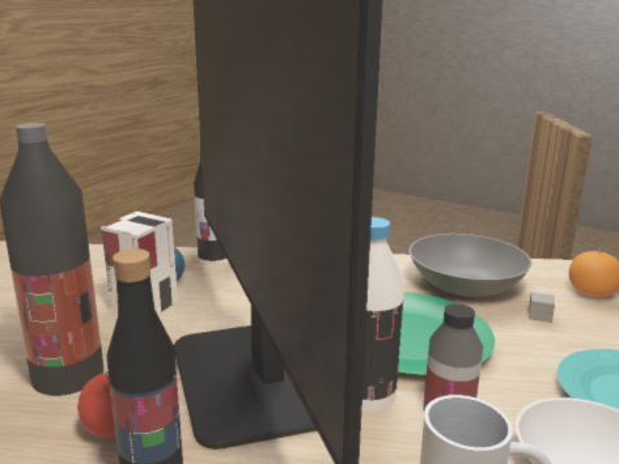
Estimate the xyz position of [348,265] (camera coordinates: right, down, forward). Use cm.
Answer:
(2.4, 2.1, 36.9)

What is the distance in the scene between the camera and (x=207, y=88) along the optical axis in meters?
0.777

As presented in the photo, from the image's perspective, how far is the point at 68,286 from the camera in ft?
2.078

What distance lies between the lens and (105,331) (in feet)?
2.650

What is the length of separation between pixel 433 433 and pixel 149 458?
24.7cm

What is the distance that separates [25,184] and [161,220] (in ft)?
0.865

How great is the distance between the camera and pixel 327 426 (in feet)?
1.456

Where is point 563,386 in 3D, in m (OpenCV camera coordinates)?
(0.281, 0.172, 0.698)

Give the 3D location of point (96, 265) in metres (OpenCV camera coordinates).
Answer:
(-0.374, 0.060, 1.009)

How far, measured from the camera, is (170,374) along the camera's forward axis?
1.684 feet

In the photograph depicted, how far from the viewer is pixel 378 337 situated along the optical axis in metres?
0.635

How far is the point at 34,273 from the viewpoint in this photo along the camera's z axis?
614 mm

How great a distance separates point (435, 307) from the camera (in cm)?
87.5

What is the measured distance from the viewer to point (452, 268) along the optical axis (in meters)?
1.012
